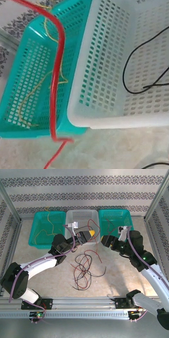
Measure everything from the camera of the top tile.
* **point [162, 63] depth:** 48 cm
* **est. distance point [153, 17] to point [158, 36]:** 5 cm
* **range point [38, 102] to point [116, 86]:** 26 cm
